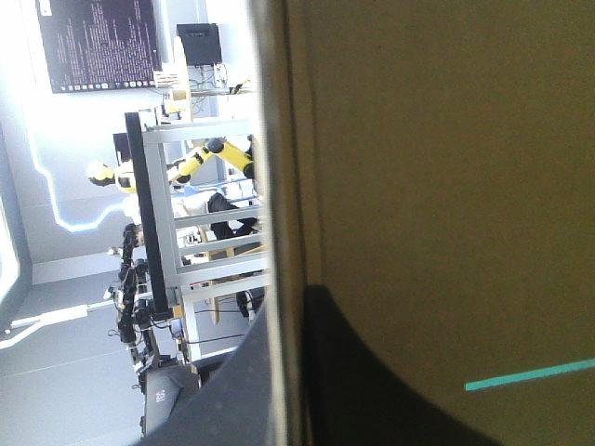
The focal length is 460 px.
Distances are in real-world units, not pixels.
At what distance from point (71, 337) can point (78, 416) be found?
0.854 metres

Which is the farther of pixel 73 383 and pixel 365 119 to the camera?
pixel 73 383

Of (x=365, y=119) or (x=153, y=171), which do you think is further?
(x=153, y=171)

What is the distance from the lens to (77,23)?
3.784 m

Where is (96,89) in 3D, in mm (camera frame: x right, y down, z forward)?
(-1698, -952, 3985)

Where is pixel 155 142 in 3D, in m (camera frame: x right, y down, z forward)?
(-0.446, -0.186, 1.489)

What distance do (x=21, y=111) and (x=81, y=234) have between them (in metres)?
1.178

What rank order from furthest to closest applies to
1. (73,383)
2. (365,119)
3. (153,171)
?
(73,383), (153,171), (365,119)

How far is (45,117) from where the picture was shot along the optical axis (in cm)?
395.3

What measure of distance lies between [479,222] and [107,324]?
403.3 cm

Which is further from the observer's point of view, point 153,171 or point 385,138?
point 153,171

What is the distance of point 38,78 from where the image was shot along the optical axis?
3.852 meters

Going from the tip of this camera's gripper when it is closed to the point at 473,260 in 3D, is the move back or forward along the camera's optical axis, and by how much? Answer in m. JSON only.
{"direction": "forward", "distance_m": 0.029}

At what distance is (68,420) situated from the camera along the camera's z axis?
286.2 cm

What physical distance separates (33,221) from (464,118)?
4685mm

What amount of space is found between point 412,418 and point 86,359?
3.801 meters

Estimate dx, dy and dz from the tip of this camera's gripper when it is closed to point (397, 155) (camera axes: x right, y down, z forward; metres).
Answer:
(0.029, -0.045, 0.018)

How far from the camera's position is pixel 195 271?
5.651ft

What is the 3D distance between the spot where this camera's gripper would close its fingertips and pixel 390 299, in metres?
0.040

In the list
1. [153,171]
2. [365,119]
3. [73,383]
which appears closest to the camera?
[365,119]

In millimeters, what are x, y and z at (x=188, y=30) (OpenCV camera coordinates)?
(-837, -1351, 3670)

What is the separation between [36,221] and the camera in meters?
4.173

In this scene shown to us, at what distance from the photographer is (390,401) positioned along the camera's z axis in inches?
2.69

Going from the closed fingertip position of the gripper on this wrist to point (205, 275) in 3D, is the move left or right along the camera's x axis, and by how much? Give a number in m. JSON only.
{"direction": "left", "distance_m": 0.334}

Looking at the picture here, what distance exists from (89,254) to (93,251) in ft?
0.145

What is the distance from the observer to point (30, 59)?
3.799 metres

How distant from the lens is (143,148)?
58.09 inches
